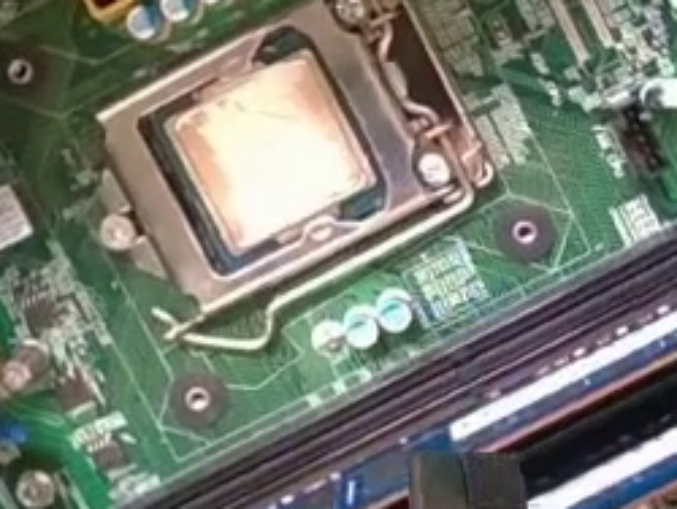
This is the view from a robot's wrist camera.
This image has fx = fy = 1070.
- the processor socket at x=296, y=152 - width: 0.050 m
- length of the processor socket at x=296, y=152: 0.074 m
